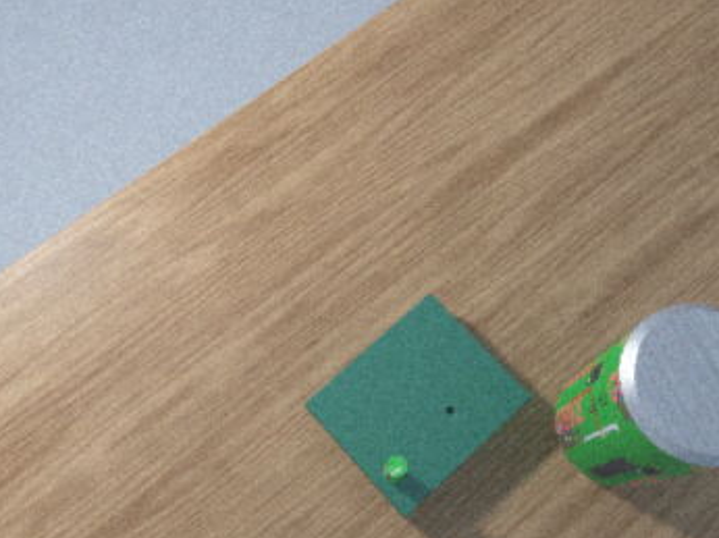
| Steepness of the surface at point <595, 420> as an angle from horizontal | 90° |
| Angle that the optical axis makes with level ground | 71° |
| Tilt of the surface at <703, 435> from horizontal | 0° |
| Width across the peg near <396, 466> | 1cm |
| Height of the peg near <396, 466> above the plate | 4cm |
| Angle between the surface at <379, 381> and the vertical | 90° |
